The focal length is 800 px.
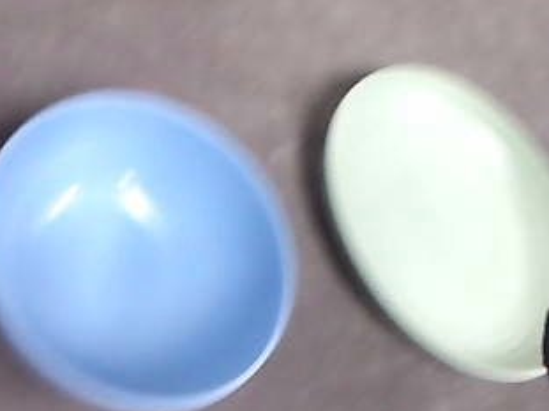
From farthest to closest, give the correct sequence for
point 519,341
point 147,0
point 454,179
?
point 454,179, point 519,341, point 147,0

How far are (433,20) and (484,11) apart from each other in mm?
67

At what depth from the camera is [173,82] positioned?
1.426 feet

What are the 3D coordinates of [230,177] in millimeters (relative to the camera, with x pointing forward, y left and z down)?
(386, 21, -14)

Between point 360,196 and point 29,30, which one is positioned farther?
point 360,196

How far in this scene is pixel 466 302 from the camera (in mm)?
480

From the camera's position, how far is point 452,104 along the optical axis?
0.536m

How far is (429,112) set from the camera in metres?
0.528

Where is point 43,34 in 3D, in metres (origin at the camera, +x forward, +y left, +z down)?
(0.401, 0.118, -0.087)

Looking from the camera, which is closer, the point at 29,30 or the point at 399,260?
the point at 29,30

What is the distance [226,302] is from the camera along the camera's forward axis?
0.371m

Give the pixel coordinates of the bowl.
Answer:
(135, 249)

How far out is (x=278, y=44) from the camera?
0.491m

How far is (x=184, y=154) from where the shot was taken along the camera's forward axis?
380 millimetres

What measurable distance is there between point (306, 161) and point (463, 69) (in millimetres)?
187

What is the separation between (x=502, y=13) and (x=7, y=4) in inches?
16.17

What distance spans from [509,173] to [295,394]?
0.237 metres

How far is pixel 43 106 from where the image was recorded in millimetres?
386
